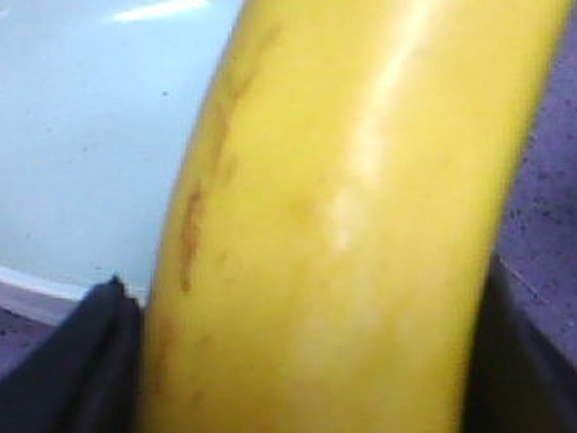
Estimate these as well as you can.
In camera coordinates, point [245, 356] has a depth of 9.7 centimetres.
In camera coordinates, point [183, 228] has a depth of 10.5 centimetres.
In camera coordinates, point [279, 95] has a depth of 10.0 centimetres.
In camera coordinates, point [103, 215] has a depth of 30.8 centimetres.
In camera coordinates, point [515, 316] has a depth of 11.0 centimetres.
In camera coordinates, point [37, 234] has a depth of 29.7 centimetres.
